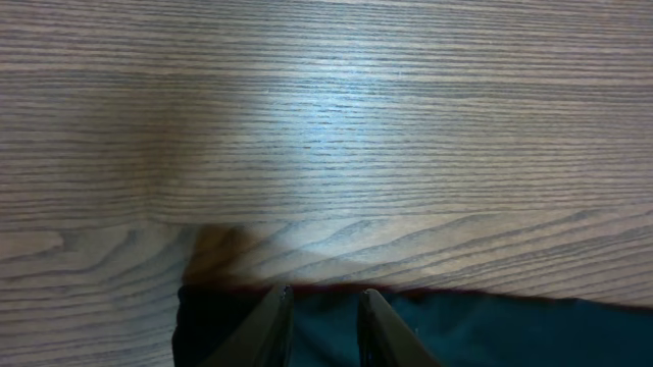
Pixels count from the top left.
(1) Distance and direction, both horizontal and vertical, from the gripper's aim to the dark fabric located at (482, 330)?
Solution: Move 121 millimeters to the right and 143 millimeters down to align with the dark fabric located at (482, 330).
